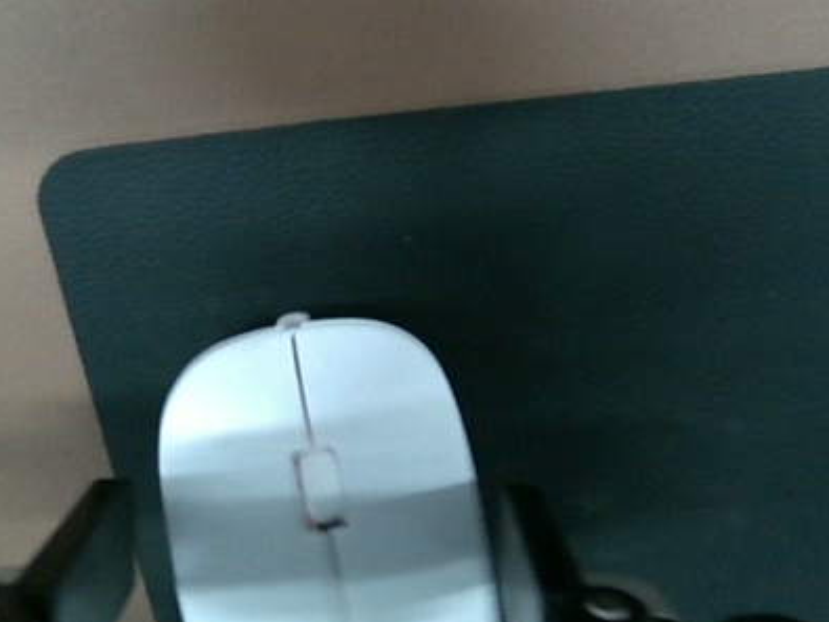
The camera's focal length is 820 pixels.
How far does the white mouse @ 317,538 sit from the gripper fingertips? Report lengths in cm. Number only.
1.8
